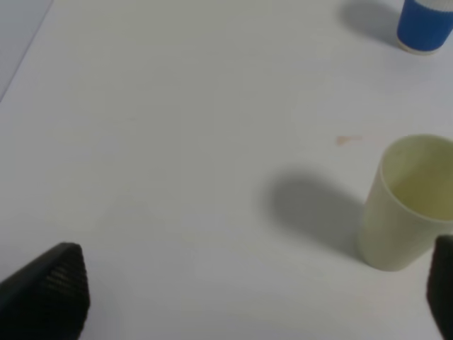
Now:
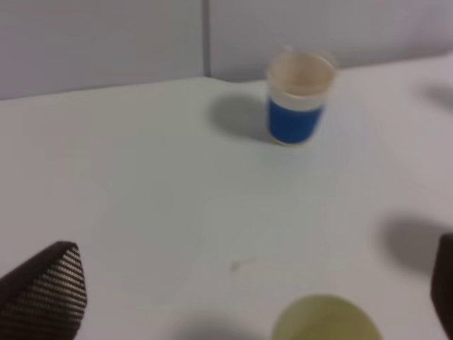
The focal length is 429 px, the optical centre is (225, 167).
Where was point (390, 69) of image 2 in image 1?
out of view
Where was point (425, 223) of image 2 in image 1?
out of view
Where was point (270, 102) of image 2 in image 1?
[407, 1]
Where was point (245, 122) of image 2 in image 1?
[374, 26]
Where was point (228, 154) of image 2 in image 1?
[353, 50]
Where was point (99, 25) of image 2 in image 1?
out of view
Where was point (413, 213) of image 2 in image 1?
out of view
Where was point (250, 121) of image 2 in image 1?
[378, 26]
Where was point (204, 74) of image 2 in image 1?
out of view
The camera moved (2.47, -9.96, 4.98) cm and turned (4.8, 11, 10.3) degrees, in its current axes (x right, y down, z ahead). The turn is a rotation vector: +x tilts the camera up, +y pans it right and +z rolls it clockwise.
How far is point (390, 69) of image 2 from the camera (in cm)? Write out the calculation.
Same point in image 1: out of view, so can't triangulate
Depth by eye ~ 66.1 cm
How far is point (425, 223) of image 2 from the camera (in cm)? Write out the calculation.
Same point in image 1: out of view, so can't triangulate
Depth by eye ~ 45.0 cm
